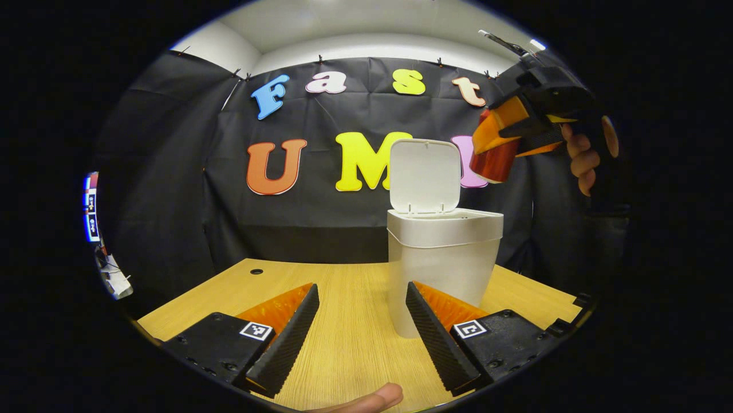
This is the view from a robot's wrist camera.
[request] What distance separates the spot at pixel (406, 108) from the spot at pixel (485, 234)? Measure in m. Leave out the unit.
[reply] 0.774
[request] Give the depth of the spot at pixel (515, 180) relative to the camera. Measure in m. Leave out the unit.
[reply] 0.699
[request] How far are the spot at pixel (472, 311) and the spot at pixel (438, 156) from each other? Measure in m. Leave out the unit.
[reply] 0.379
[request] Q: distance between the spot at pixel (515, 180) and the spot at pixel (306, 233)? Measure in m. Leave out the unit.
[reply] 1.044
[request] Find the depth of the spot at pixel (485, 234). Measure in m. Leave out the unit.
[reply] 0.223
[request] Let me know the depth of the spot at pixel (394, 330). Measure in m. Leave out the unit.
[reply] 0.293
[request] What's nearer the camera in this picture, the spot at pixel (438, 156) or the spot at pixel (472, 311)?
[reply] spot at pixel (472, 311)
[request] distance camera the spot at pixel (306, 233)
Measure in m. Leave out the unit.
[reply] 0.686
